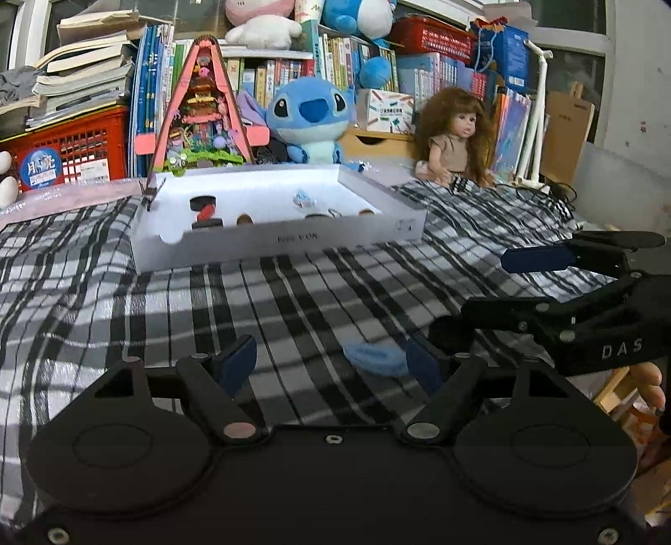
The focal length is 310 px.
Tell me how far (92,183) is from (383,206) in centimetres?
49.1

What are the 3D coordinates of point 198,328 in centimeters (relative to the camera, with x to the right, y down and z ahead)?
(-8.8, 4.2, 18.8)

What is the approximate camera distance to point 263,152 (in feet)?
1.888

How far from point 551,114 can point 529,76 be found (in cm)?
13.4

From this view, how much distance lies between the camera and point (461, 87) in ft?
2.258

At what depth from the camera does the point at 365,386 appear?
165 mm

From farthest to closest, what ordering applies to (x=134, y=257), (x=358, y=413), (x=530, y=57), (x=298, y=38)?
(x=530, y=57)
(x=298, y=38)
(x=134, y=257)
(x=358, y=413)

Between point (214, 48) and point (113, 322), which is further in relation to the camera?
point (214, 48)

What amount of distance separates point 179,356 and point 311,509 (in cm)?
15.6

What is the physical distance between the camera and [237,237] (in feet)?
0.831

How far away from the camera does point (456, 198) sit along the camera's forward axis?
0.502 metres

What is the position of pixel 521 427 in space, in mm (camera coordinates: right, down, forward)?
(41, 36, 53)

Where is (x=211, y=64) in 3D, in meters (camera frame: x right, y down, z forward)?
(-0.181, -0.297, 0.372)

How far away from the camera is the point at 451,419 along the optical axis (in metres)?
0.062

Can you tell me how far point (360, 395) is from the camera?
6.29 inches

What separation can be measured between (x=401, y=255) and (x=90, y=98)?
1.793 feet

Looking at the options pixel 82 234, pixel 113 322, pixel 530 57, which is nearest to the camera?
pixel 113 322

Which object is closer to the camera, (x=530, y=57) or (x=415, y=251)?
(x=415, y=251)

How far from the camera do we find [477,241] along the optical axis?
36.9 cm

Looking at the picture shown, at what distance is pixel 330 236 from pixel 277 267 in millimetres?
61

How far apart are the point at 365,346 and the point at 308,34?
2.075ft

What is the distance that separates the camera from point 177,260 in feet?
0.778

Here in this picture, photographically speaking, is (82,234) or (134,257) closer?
(134,257)
